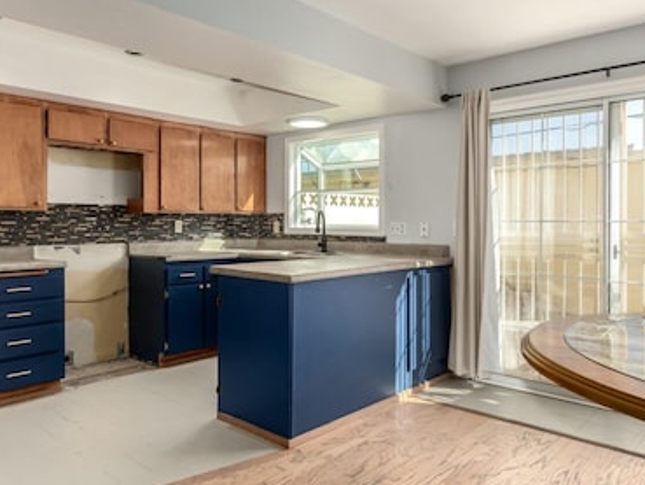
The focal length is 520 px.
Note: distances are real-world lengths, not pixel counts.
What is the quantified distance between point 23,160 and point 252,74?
1856mm

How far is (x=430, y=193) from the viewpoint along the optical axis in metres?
4.14

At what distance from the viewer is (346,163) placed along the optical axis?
482cm

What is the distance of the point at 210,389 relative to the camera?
3.81 meters

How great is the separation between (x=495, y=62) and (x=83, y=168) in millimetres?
3468

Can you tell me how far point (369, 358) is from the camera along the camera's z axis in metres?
3.28

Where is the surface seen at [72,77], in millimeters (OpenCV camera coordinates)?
(-1841, -1218, 3804)

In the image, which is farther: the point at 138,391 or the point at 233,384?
the point at 138,391

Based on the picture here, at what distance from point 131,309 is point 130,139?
1.49 meters

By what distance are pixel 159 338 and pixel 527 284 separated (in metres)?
2.96

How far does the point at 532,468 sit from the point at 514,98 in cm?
244

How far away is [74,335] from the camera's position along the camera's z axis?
4.36 metres

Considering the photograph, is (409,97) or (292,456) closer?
(292,456)

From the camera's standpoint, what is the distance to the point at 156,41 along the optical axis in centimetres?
261

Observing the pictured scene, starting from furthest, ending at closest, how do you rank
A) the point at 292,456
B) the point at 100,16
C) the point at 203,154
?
the point at 203,154, the point at 292,456, the point at 100,16

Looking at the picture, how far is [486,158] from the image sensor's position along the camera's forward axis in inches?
145

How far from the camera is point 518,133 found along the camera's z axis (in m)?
3.82

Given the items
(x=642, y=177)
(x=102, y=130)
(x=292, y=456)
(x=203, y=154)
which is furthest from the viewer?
(x=203, y=154)

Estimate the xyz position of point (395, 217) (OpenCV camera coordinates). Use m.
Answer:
(0.62, -0.21, 4.36)

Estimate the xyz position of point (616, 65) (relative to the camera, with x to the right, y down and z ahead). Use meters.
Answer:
(1.88, -1.14, 3.22)

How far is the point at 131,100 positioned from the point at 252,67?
1.61 metres

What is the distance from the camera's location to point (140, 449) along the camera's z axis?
2825mm
